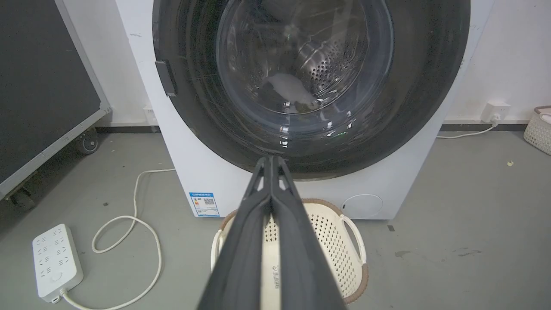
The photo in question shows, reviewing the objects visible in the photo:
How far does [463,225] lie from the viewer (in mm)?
621

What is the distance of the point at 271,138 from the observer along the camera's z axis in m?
0.455

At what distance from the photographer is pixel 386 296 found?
48.8 centimetres

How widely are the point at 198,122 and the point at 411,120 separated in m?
0.398

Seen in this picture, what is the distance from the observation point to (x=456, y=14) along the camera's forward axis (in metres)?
0.269

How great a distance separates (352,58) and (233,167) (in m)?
0.356

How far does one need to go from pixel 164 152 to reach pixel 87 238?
1.481 ft

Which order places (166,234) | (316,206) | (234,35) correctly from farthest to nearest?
(166,234) → (316,206) → (234,35)

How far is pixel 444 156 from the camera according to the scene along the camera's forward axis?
34.80 inches

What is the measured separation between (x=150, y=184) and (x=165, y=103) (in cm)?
53.5

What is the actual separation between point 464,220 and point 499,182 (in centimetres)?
29.5

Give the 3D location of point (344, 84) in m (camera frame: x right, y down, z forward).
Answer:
(0.145, -0.136, 0.425)

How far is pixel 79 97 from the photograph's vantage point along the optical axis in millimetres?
893

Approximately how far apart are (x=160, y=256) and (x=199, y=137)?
1.306ft

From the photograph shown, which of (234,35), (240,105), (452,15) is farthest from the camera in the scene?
(240,105)

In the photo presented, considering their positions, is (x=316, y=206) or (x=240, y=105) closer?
(x=240, y=105)

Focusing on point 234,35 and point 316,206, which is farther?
point 316,206

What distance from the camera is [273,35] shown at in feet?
1.237

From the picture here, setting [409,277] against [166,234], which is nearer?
[409,277]

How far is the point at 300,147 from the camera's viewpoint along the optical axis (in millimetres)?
444

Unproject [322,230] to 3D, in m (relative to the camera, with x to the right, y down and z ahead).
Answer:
(0.132, 0.213, 0.559)

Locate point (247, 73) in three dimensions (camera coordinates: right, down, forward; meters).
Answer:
(-0.051, -0.154, 0.415)

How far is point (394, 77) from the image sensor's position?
0.351 meters
